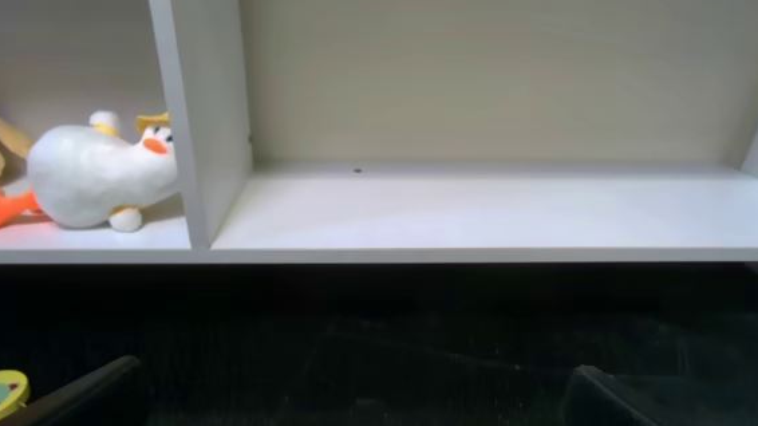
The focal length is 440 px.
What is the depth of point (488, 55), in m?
0.440
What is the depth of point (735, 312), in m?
0.396
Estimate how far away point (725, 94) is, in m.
0.461
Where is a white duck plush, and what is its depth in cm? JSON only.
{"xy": [101, 176], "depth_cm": 31.4}
